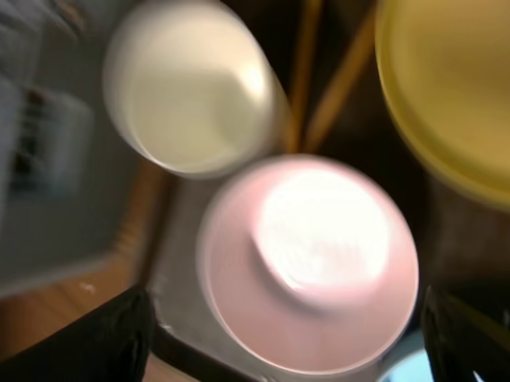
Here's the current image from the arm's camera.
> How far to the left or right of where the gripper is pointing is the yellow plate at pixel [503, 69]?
right 12.6 cm
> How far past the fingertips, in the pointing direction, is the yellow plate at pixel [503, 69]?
approx. 13.7 cm
